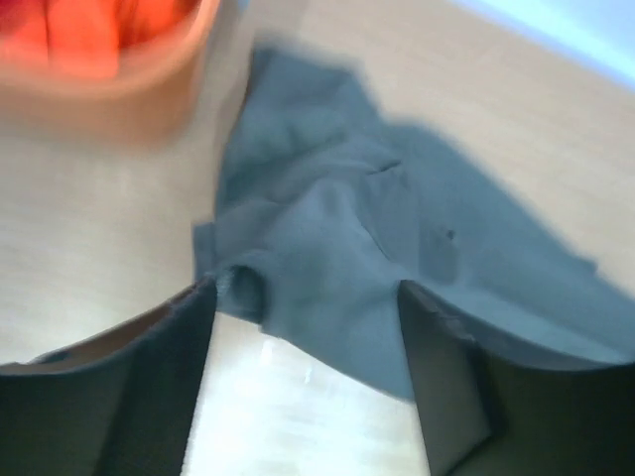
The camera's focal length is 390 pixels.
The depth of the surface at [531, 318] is four hundred twenty-five millimetres.
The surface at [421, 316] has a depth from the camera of one hundred eighteen millimetres.
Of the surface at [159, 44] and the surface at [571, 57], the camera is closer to the surface at [159, 44].
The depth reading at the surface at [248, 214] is three hundred forty-one millimetres.
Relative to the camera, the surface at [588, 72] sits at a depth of five hundred twenty-seven millimetres.
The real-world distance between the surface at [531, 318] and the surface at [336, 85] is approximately three hundred thirty millimetres.
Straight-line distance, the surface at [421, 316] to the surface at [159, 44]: two hundred forty-seven millimetres.
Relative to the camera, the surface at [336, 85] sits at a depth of four hundred eleven millimetres.
